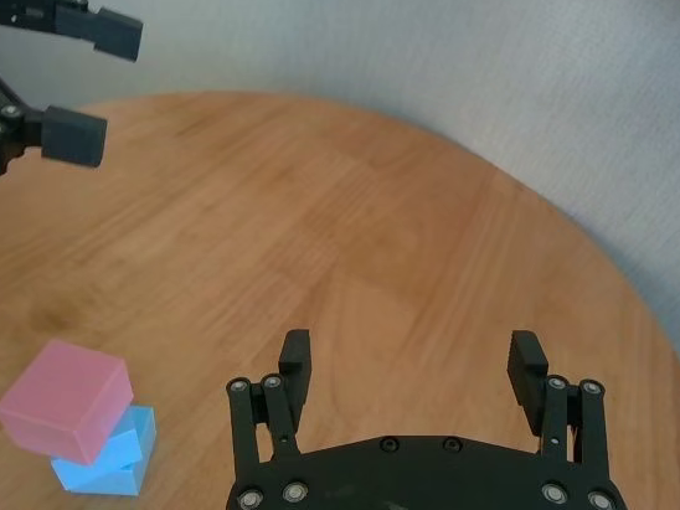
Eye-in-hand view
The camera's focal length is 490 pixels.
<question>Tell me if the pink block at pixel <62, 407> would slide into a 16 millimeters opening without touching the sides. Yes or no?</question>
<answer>no</answer>
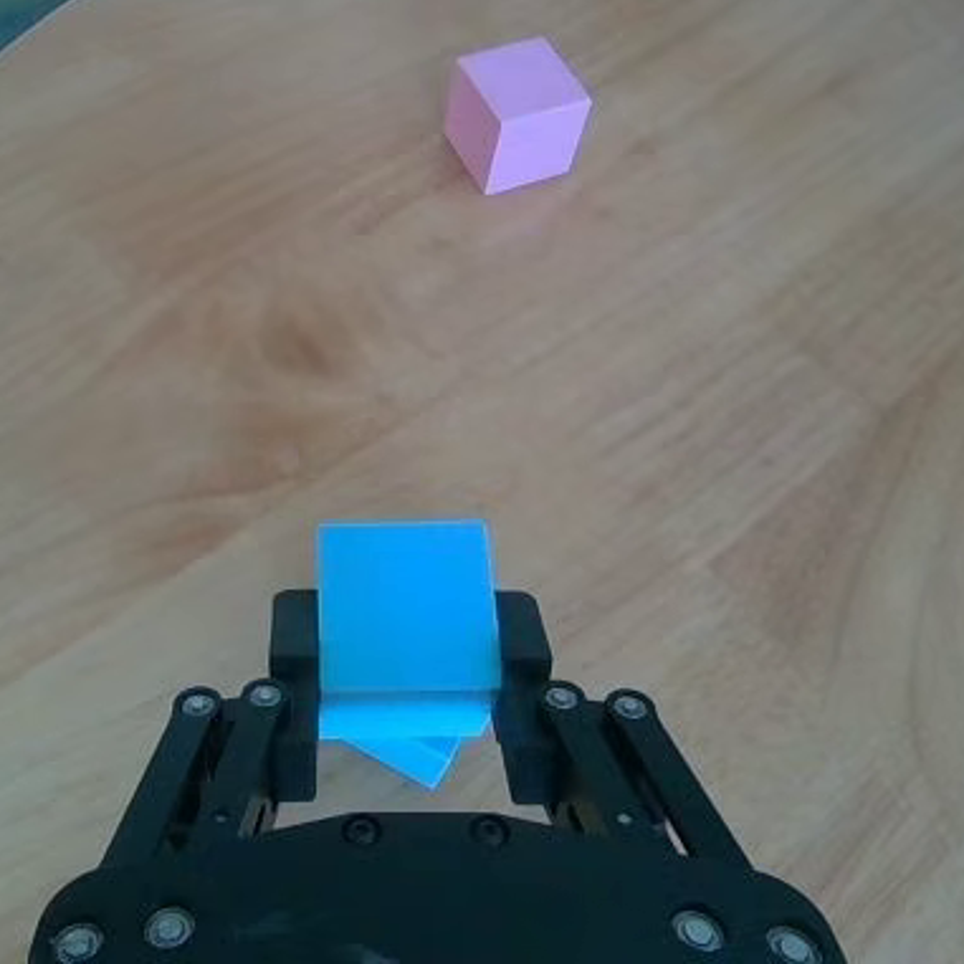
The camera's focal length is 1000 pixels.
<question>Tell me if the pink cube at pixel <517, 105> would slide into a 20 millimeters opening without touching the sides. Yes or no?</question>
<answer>no</answer>
